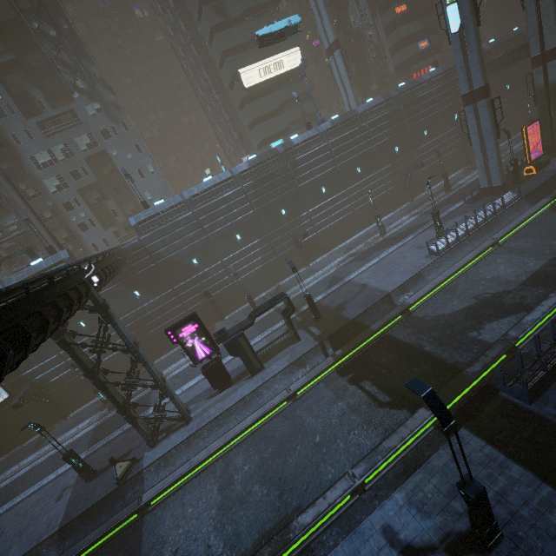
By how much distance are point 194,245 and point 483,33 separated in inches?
2906

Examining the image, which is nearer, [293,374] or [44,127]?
[293,374]

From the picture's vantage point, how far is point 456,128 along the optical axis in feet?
131

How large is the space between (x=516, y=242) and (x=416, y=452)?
19.0 meters

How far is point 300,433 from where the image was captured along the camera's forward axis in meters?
15.3

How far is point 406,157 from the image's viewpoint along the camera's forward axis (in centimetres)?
3766

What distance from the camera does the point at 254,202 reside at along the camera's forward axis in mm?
31250

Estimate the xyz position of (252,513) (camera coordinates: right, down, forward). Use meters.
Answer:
(-1.18, 10.82, 12.75)

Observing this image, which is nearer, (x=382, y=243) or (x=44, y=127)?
(x=382, y=243)

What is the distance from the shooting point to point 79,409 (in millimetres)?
28094

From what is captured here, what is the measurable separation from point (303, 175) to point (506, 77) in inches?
1472

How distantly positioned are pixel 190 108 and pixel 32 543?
2811 inches

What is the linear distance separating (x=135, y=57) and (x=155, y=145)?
52.5ft

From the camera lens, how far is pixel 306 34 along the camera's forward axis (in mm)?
53312

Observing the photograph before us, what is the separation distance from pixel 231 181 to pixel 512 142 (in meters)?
43.3

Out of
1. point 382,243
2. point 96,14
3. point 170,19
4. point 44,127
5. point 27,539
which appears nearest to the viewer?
point 27,539

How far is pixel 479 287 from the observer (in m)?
19.1

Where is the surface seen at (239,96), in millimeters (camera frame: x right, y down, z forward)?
(-5636, -26409, 40531)

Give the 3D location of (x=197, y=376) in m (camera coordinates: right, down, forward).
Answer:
(-6.76, 8.29, 23.38)

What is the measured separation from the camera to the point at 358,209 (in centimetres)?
3631

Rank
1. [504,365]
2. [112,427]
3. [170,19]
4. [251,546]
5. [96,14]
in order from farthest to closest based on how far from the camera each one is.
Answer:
[96,14] → [170,19] → [112,427] → [504,365] → [251,546]

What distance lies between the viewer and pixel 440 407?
657 centimetres

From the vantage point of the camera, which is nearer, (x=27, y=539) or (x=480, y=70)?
(x=27, y=539)
